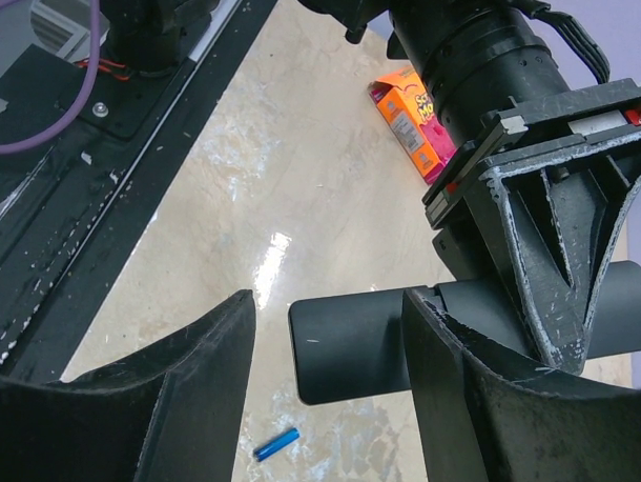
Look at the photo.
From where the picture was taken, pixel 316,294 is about 0.440 m away.
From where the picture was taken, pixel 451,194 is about 0.182 m away.
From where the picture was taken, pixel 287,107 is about 0.502 m away.
